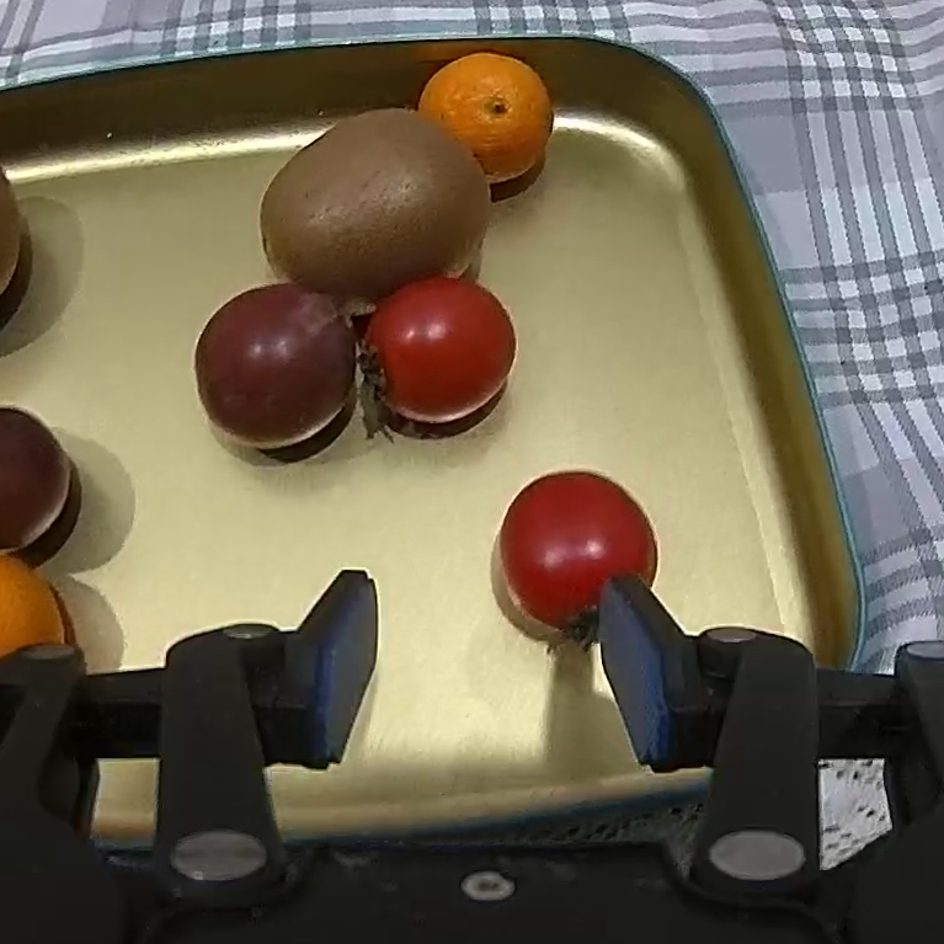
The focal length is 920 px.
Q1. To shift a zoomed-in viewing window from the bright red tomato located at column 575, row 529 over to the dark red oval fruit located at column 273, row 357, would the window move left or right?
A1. Left.

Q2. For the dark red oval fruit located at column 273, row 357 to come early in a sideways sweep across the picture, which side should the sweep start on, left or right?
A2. Left.

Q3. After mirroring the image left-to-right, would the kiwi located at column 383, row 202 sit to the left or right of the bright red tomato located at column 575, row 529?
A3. Right.

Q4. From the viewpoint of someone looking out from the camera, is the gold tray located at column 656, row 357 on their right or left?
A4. Right.

